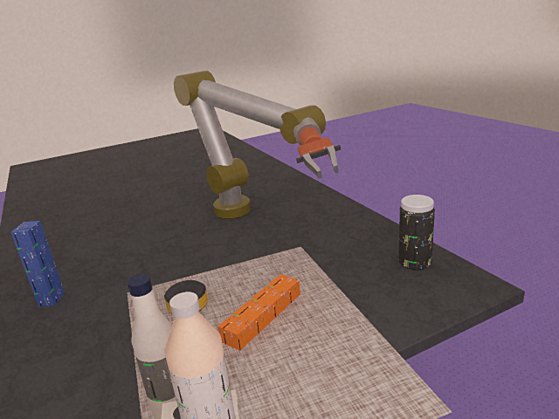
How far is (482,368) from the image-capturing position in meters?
1.944

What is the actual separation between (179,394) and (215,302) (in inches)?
17.10

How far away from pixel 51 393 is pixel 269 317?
388mm

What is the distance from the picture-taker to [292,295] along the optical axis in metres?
0.915

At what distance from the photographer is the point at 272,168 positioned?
5.529 ft

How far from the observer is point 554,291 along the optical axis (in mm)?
2382

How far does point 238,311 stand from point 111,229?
0.646m

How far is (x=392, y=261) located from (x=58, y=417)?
0.713 m

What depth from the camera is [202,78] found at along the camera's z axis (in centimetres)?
125.8

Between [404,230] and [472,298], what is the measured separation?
185 millimetres

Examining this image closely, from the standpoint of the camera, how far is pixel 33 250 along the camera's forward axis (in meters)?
0.931

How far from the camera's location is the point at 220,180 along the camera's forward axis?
1.263 m

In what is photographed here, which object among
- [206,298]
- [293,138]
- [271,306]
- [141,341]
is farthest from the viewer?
[293,138]

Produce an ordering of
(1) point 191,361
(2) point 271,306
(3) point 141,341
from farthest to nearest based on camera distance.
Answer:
(2) point 271,306
(3) point 141,341
(1) point 191,361

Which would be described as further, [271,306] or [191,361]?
[271,306]

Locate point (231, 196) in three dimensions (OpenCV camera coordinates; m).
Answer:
(-0.137, -0.037, 1.307)

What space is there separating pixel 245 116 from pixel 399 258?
0.554 meters

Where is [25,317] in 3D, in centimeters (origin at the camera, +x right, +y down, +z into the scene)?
(-53.6, 22.8, 95.7)

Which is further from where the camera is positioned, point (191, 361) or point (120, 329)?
point (120, 329)

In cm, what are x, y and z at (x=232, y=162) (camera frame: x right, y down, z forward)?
(-13.4, -13.4, 129.6)

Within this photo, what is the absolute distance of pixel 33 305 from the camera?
0.994 meters

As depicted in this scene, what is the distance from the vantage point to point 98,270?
3.648 feet
